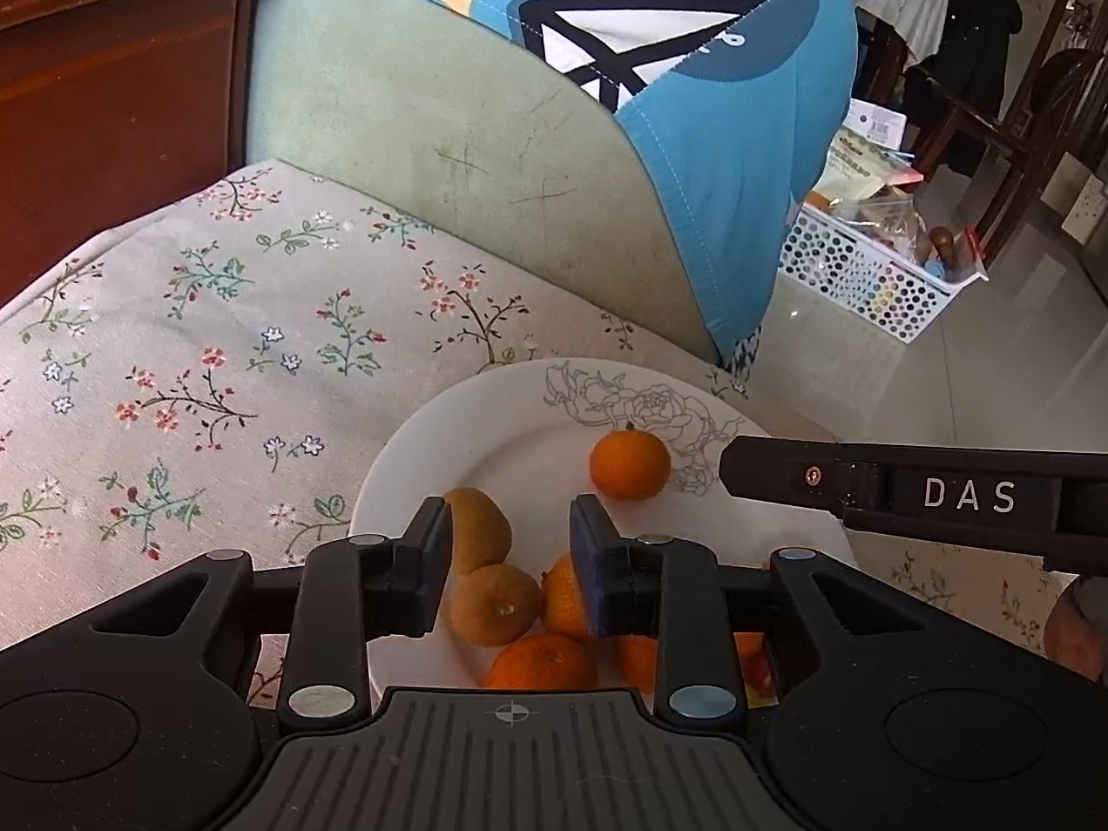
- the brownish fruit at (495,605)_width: 3.1 centimetres
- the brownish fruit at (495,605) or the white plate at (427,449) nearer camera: the brownish fruit
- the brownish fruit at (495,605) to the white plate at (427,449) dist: 7.3 centimetres
